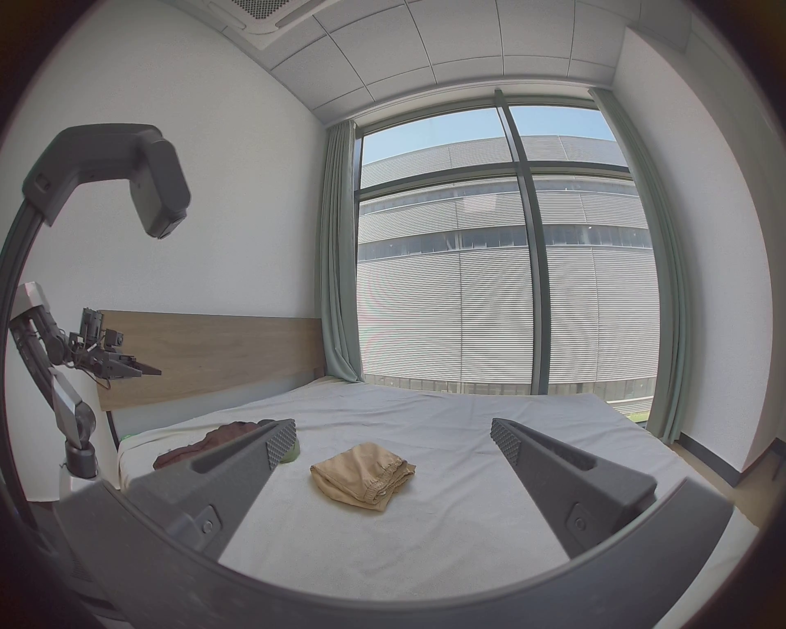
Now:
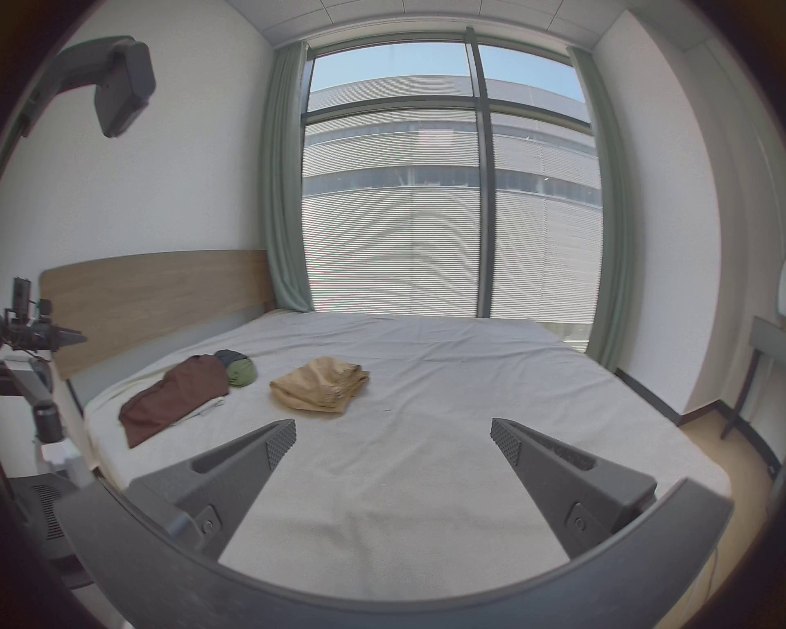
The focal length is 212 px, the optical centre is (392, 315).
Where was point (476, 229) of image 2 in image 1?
[525, 286]
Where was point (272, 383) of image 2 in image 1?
[312, 468]
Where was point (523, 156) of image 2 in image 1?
[567, 208]
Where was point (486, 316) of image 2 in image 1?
[543, 383]
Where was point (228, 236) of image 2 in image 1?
[286, 305]
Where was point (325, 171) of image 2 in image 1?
[377, 238]
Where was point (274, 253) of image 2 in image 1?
[325, 321]
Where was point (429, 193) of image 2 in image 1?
[476, 258]
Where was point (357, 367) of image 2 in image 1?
[403, 463]
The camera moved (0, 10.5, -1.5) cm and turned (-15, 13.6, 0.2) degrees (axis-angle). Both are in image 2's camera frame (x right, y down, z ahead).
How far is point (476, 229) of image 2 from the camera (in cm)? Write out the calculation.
Match in image 1: (525, 286)
Lens distortion: too large to triangulate
Depth ≈ 143.4 cm
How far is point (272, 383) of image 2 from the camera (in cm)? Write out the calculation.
Match in image 1: (312, 468)
Lens distortion: too large to triangulate
Depth ≈ 56.7 cm
